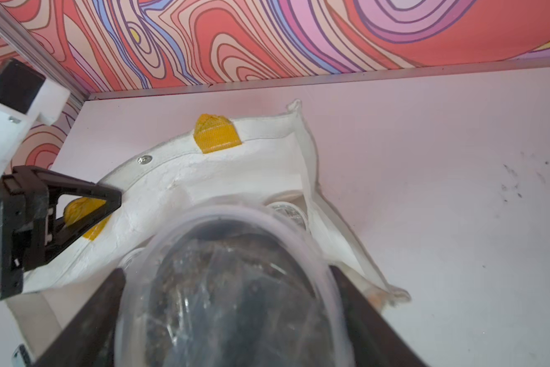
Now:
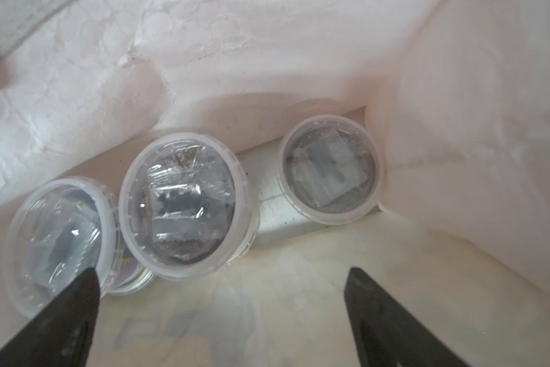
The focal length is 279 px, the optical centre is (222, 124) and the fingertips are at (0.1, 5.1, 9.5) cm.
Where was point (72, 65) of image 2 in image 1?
[148, 191]
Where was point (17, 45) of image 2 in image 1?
[131, 186]
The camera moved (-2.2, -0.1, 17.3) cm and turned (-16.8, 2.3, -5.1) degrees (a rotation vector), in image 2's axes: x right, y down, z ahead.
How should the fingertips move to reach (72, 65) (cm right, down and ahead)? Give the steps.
Same point in image 1: (148, 191)
Lens distortion: small
With the camera's turn undone = (148, 191) rotated by (16.8, -2.3, 5.1) degrees = (136, 101)
Shift in x = 136 − 72 = 64 px
Pixels from centre = 136 − 222 = -86 px
Depth = (focal length × move right − pixels from centre × move ahead) ÷ shift = (279 × (-2.2) − (-86) × 17.3) ÷ 64 = (-613.8 − (-1487.8)) ÷ 64 = 874 ÷ 64 = 13.7 cm
Right of the camera ≈ -7.3 cm
Down from the camera ≈ -2.7 cm
From the fingertips = (right, down, depth) − fingertips = (-7.3, -2.7, 13.7) − (0.1, 5.1, 9.5) = (-7.4, -7.8, 4.2) cm
Between the fingers? no
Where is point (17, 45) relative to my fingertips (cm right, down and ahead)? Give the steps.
Same point in image 1: (131, 186)
Lens distortion: small
With the camera's turn undone = (131, 186) rotated by (16.8, -2.3, 5.1) degrees = (119, 95)
Shift in x = 119 − 17 = 102 px
Pixels from centre = 119 − 222 = -103 px
Depth = (focal length × move right − pixels from centre × move ahead) ÷ shift = (279 × (-2.2) − (-103) × 17.3) ÷ 102 = (-613.8 − (-1781.9)) ÷ 102 = 1168.1 ÷ 102 = 11.5 cm
Right of the camera ≈ -8.4 cm
Down from the camera ≈ -3.0 cm
From the fingertips = (right, down, depth) − fingertips = (-8.4, -3.0, 11.5) − (0.1, 5.1, 9.5) = (-8.5, -8.1, 2.0) cm
Between the fingers? no
